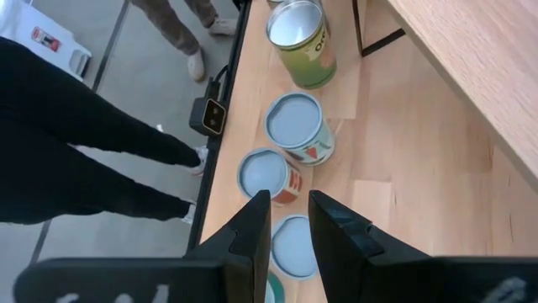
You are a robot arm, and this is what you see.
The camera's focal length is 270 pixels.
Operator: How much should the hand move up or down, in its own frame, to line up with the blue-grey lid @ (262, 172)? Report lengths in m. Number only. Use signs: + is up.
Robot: -0.076
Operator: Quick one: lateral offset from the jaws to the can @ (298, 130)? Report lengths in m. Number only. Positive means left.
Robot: -0.022
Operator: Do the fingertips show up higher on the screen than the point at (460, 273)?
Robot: yes
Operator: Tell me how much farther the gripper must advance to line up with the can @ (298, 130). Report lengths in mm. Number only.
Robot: 182
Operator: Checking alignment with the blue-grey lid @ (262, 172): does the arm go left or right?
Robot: left
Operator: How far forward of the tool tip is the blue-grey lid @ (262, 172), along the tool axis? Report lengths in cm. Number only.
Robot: 19.4
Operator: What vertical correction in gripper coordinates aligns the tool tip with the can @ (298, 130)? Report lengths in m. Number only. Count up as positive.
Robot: -0.023
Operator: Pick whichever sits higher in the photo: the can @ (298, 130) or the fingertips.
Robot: the can @ (298, 130)
